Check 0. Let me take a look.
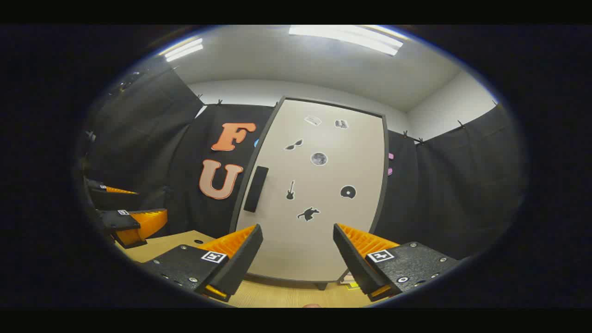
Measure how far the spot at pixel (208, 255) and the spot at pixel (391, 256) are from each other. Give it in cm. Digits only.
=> 12.1
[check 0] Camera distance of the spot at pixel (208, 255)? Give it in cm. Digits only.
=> 6.3
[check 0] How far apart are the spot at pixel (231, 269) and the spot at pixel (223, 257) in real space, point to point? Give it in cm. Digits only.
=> 1.1
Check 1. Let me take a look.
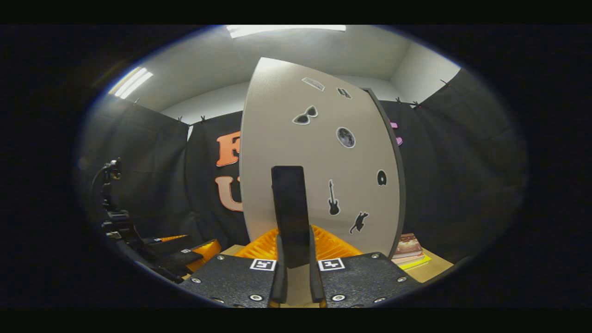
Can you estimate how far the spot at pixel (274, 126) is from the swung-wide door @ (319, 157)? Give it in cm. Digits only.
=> 6.6
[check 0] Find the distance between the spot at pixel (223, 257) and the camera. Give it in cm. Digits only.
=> 6.6
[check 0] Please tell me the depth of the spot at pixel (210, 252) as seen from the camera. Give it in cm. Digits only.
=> 6.7
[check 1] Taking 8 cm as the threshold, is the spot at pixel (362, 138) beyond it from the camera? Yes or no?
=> yes
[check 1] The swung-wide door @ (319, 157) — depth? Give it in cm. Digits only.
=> 16.2
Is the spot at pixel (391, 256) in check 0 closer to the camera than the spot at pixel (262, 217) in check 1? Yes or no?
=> yes
